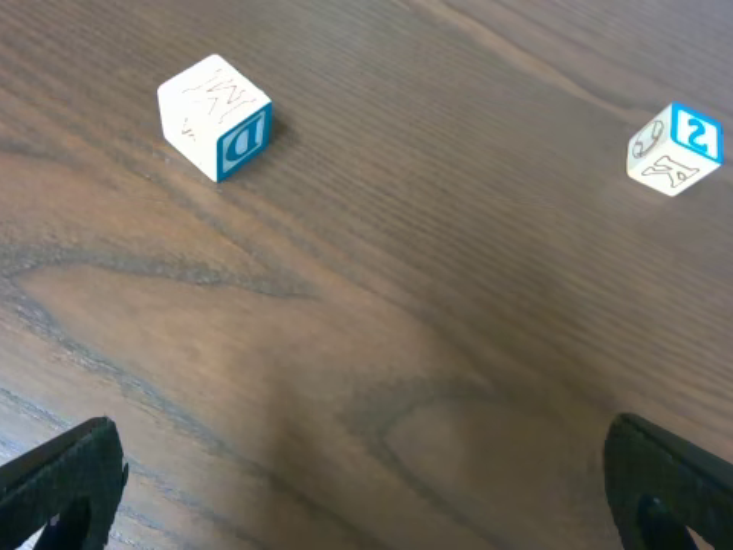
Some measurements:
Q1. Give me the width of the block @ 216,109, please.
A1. 4.1 centimeters

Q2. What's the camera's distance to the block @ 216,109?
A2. 17.6 centimeters

